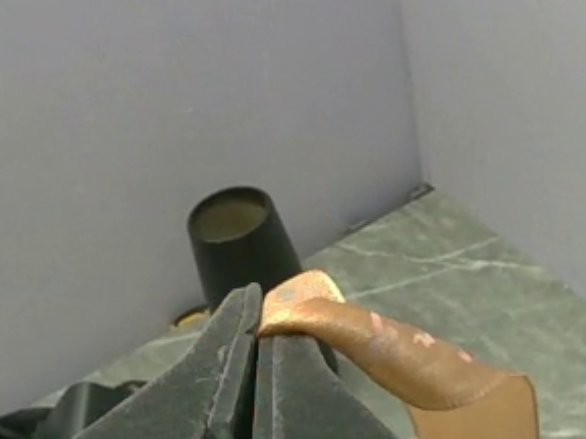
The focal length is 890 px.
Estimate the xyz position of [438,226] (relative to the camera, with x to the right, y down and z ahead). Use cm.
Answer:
(15.9, 0.7, 96.9)

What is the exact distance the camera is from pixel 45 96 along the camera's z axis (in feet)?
2.58

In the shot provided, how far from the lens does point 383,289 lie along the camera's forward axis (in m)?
0.91

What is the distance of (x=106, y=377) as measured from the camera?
0.92 m

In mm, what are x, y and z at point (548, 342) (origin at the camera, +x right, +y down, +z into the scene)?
(233, 112, 808)

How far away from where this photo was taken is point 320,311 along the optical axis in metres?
0.14

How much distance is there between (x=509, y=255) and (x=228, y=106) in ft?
1.06

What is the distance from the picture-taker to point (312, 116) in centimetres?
93.8

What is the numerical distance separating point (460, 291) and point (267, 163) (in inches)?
9.50

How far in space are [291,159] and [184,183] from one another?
12.5 cm

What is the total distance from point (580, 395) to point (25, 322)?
53.5 centimetres

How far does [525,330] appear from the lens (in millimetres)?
825

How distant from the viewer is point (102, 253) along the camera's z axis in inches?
35.23

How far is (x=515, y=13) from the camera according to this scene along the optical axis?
738 mm

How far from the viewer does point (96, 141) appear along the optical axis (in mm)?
832

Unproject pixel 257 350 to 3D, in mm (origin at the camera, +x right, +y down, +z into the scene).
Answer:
(-5, 17, 113)

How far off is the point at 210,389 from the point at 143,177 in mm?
792
